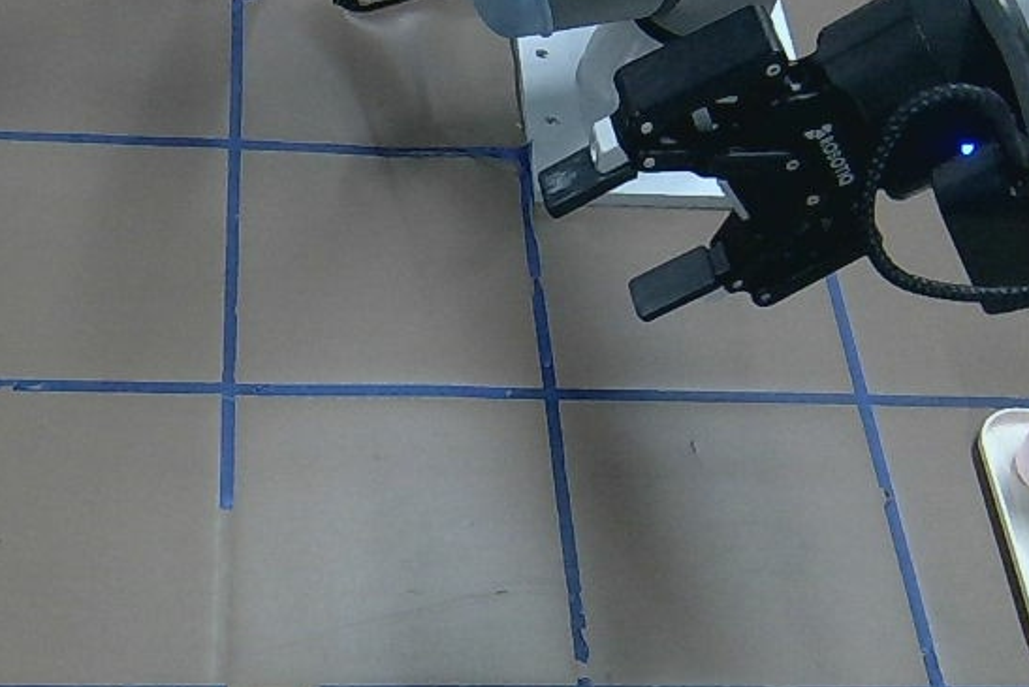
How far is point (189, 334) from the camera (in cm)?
99.1
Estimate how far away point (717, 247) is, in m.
0.584
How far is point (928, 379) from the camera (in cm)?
99.9
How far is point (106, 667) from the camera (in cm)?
85.8
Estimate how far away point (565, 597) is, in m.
0.899
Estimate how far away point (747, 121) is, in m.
0.502
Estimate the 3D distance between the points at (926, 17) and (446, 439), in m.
0.515
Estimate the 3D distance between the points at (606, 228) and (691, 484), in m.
0.240
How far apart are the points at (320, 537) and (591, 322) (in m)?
0.287
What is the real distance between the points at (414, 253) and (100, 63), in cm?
33.7
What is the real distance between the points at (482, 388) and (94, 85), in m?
0.434
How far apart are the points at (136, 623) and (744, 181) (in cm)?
50.2
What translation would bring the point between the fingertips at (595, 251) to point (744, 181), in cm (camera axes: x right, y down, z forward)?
5.1, -2.0, -4.3
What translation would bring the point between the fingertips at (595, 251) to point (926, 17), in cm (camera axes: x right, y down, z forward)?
10.0, -6.6, -9.5
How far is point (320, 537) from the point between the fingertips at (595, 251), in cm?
38.8
